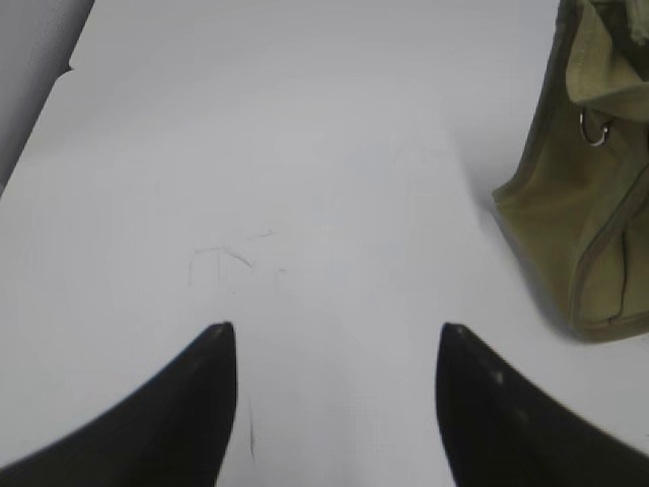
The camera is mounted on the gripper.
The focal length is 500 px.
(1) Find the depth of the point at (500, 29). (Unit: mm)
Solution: 694
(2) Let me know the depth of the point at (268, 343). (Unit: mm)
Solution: 406
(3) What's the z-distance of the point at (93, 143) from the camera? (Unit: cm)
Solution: 59.1
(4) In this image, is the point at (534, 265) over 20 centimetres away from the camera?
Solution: Yes
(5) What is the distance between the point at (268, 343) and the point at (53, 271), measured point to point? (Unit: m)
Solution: 0.223
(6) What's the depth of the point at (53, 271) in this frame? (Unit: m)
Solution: 0.469
